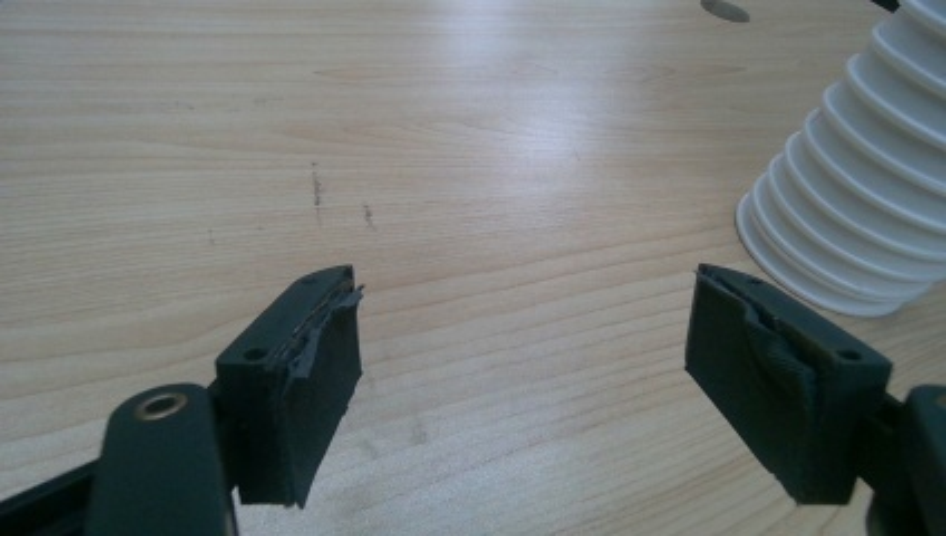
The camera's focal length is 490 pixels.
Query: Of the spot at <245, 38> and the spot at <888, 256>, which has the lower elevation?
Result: The spot at <245, 38>
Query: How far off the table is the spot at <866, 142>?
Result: 7.3 cm
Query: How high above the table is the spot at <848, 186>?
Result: 5.6 cm
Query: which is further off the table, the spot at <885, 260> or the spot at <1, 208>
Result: The spot at <885, 260>
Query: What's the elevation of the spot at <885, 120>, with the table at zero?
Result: 8.1 cm
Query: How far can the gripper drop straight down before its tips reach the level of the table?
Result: 6.9 cm
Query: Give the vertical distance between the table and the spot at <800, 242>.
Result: 2.4 cm
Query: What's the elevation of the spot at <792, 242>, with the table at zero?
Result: 2.2 cm
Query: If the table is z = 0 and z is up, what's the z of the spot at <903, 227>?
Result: 5.2 cm
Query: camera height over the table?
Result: 15.8 cm
